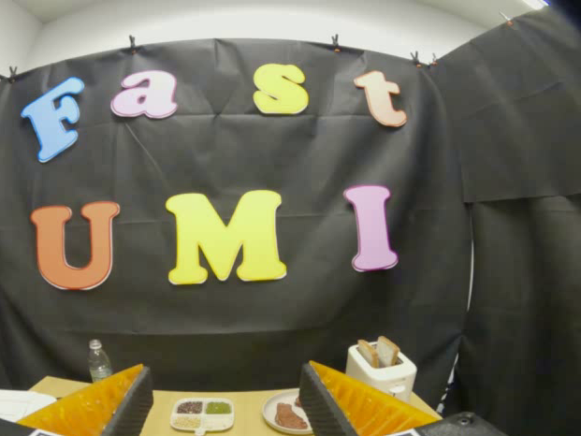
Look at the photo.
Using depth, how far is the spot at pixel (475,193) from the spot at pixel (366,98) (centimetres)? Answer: Somewhere around 59.9 cm.
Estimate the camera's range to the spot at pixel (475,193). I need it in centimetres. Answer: I'd estimate 103.2 cm.
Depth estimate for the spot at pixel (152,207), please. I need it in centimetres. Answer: Its depth is about 83.2 cm.
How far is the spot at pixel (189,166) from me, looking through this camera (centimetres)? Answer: The camera is 89.3 cm from the spot at pixel (189,166).
